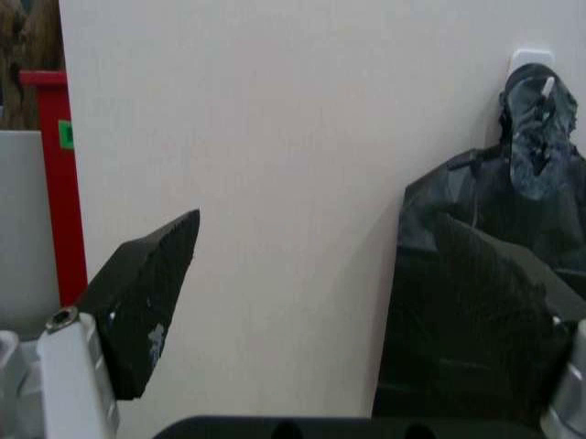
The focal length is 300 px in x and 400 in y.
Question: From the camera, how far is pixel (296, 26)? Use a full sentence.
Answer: The range from the camera to pixel (296, 26) is 0.387 meters.

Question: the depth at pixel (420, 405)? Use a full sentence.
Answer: The estimated depth of pixel (420, 405) from the camera is 0.431 meters.

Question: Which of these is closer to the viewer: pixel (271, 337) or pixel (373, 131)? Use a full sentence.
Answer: Checking pixel (271, 337) against pixel (373, 131), the one with less depth is pixel (373, 131).

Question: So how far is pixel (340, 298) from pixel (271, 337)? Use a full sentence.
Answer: The 3D distance between pixel (340, 298) and pixel (271, 337) comes to 0.121 meters.

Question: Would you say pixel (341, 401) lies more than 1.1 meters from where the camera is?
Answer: No.

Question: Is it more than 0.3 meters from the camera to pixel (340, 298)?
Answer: Yes.

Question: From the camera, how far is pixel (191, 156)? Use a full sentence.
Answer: The range from the camera to pixel (191, 156) is 0.427 meters.

